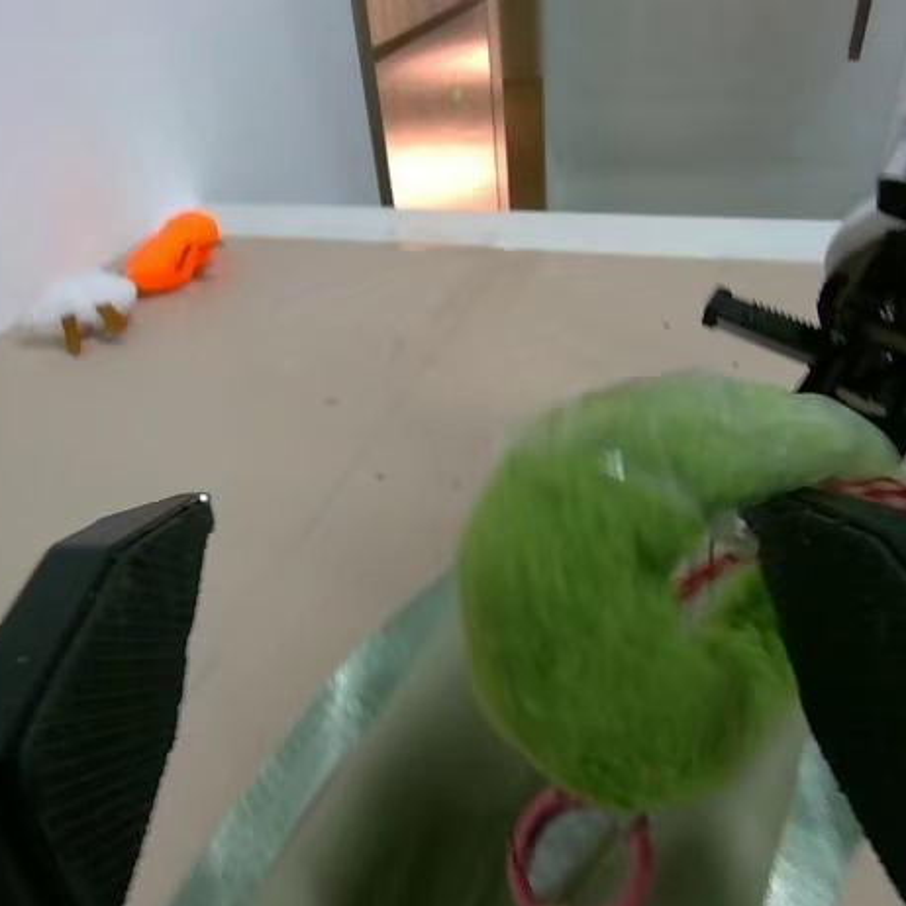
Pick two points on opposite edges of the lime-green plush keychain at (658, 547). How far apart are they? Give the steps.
Physical size ≈ 6.1 cm
Endpoints: (555, 781), (733, 379)
Size in pixels = √((733 − 555)² + (781 − 379)²) = 440 px
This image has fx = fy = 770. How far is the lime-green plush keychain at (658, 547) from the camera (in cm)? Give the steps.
Distance from the camera = focal length × physical size ÷ size in pixels = 770 × 6.1 ÷ 440 = 10.7 cm
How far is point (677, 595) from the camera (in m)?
0.104
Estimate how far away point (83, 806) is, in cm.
6.3
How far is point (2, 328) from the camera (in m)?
0.660
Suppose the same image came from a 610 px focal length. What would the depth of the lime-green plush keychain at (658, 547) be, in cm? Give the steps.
Distance from the camera = focal length × physical size ÷ size in pixels = 610 × 6.1 ÷ 440 = 8.5 cm
